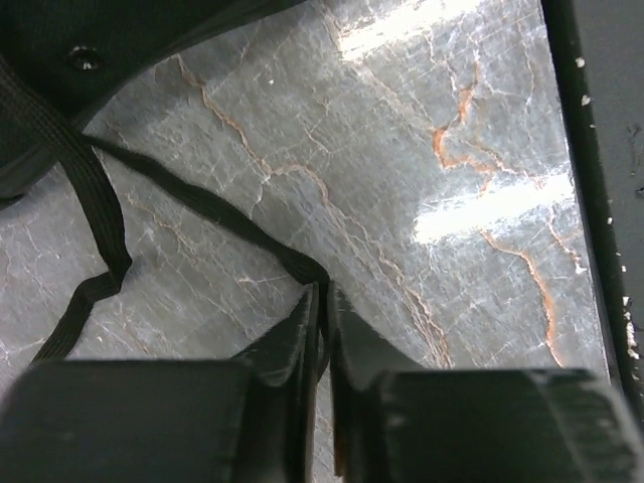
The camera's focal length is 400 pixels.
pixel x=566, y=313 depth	14.6 centimeters
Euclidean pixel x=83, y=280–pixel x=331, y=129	12.0 centimeters
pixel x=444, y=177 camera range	13.7 centimeters
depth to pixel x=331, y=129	13.6 centimeters
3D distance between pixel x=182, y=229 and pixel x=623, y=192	15.8 centimeters
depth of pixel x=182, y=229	15.2 centimeters
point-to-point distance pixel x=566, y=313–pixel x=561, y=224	3.4 centimeters
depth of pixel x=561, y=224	13.7 centimeters
